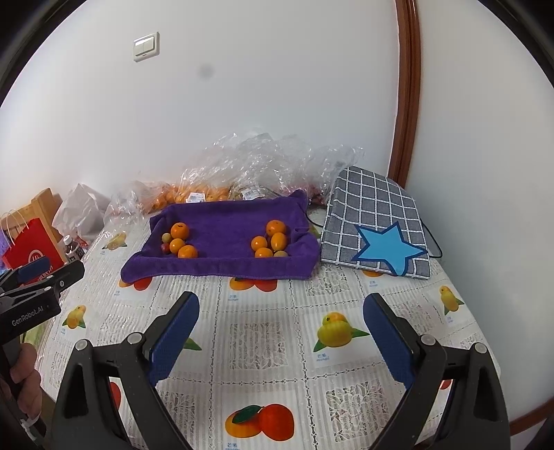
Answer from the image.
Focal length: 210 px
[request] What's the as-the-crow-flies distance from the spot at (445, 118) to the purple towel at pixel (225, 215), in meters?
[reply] About 0.66 meters
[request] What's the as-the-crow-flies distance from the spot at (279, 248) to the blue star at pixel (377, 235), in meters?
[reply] About 0.21 meters
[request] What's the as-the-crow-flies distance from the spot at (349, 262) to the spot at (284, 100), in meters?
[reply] About 0.48 meters
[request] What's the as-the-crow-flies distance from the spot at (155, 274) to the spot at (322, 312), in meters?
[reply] About 0.32 meters
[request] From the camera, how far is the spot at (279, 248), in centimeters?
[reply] About 41 centimeters
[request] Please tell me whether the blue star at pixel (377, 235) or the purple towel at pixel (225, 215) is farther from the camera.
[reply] The purple towel
